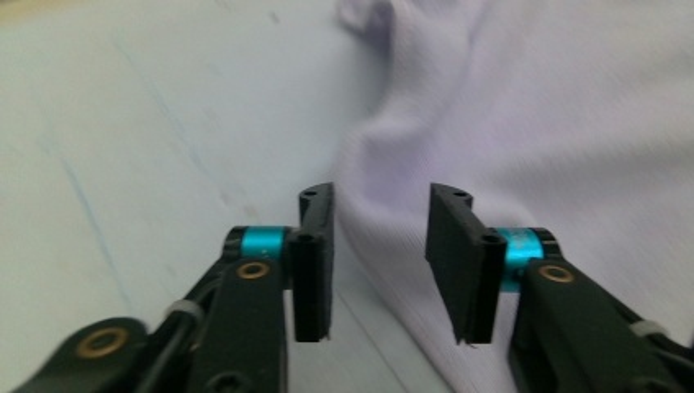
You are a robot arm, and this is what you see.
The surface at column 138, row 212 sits 16.2 cm from the camera.
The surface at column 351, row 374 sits 13.1 cm from the camera.
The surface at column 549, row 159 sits 17.9 cm from the camera.
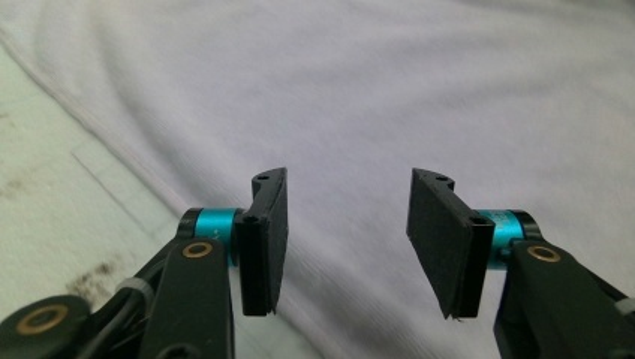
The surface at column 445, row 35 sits 22.6 cm from the camera.
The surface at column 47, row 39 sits 21.8 cm from the camera.
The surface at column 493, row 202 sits 15.3 cm from the camera.
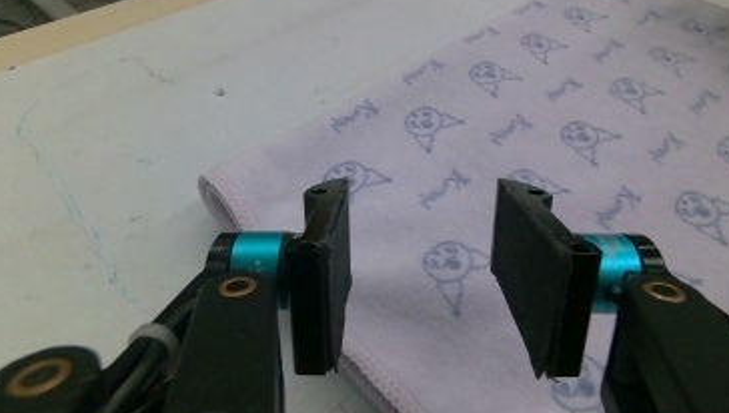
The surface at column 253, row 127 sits 23.1 cm from the camera.
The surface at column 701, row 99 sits 24.0 cm from the camera.
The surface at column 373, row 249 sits 17.8 cm from the camera.
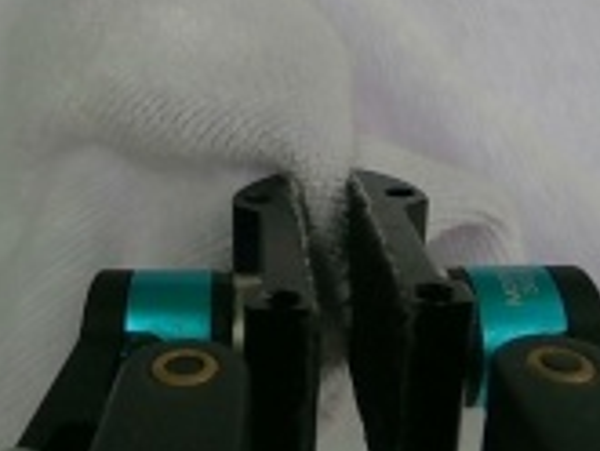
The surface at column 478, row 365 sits 8.2 cm from the camera.
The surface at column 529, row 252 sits 16.5 cm from the camera.
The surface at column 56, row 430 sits 7.0 cm from the camera.
